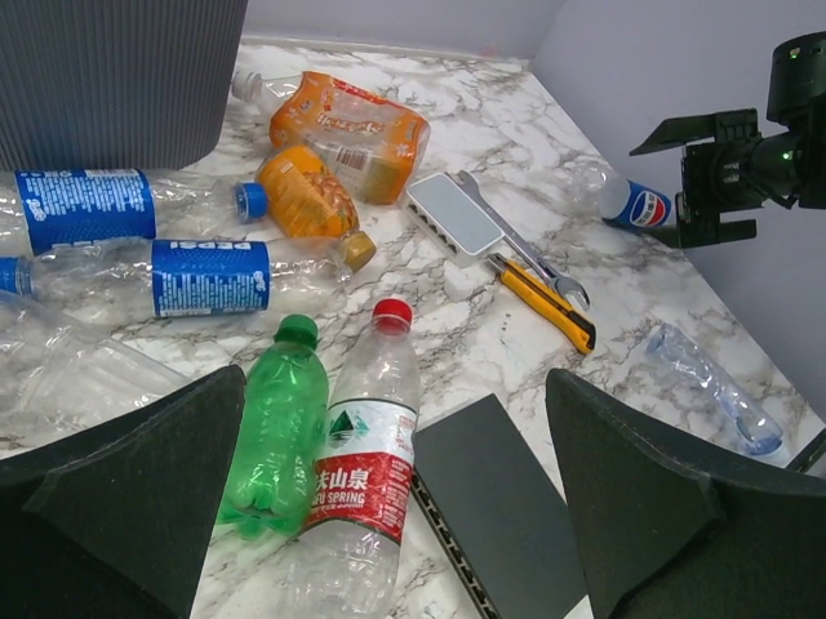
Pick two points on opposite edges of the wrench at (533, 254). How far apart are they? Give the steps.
Real size ≈ 21.4 cm
Edges: (458, 179), (587, 308)
Size in pixels = √((587 − 458)² + (308 − 179)²) = 182 px
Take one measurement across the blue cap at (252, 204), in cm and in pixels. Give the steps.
Real size ≈ 2.9 cm
Edges: (249, 183), (254, 218)
Size in pixels = √((254 − 249)² + (218 − 183)²) = 35 px
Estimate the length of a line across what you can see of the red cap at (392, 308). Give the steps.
Real size ≈ 3.0 cm
Edges: (376, 305), (412, 313)
Size in pixels = √((412 − 376)² + (313 − 305)²) = 37 px
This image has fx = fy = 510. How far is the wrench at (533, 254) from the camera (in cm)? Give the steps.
Distance = focal length × real size ÷ size in pixels = 510 × 21.4 ÷ 182 = 60.0 cm
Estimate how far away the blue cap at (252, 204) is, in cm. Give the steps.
Distance = focal length × real size ÷ size in pixels = 510 × 2.9 ÷ 35 = 42.3 cm
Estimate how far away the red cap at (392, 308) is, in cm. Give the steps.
Distance = focal length × real size ÷ size in pixels = 510 × 3.0 ÷ 37 = 41.4 cm
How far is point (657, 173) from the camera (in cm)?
76.1
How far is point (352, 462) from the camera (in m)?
0.308
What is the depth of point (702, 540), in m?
0.068
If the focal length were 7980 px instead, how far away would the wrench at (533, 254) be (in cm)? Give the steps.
Distance = focal length × real size ÷ size in pixels = 7980 × 21.4 ÷ 182 = 938.3 cm
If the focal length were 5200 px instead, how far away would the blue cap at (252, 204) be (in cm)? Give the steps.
Distance = focal length × real size ÷ size in pixels = 5200 × 2.9 ÷ 35 = 430.9 cm
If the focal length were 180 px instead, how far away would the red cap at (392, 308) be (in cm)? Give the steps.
Distance = focal length × real size ÷ size in pixels = 180 × 3.0 ÷ 37 = 14.6 cm
